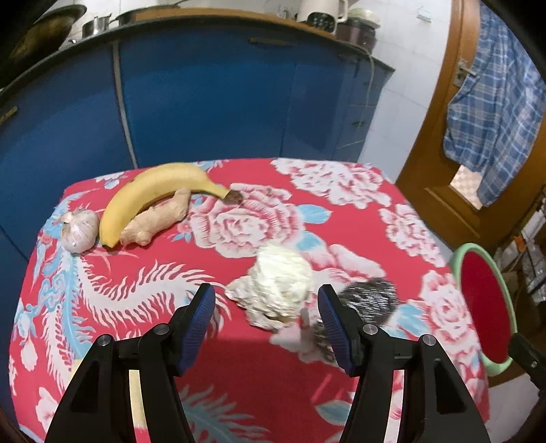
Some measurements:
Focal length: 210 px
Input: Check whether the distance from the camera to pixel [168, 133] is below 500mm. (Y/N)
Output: Y
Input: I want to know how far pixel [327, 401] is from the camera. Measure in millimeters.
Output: approximately 111mm
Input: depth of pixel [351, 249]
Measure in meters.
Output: approximately 0.205m
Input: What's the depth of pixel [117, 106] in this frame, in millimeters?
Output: approximately 265mm
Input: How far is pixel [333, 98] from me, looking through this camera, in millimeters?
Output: approximately 669mm
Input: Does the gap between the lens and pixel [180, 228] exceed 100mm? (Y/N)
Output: Y
